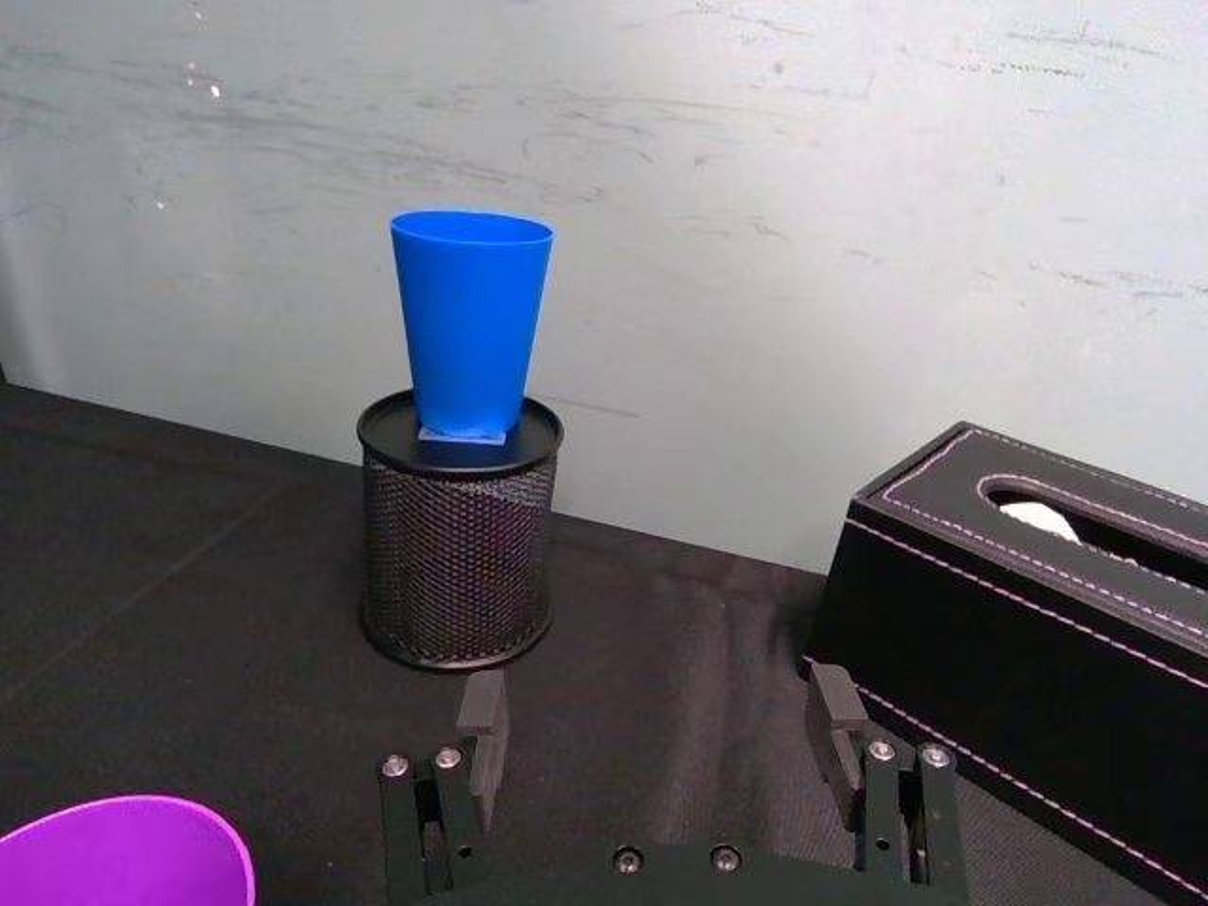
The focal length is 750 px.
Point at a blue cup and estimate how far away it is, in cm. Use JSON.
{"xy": [472, 265], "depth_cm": 26.5}
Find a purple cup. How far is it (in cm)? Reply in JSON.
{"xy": [133, 850], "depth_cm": 16.3}
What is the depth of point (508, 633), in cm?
31.8
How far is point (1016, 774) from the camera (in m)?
0.279
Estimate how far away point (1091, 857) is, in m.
0.266
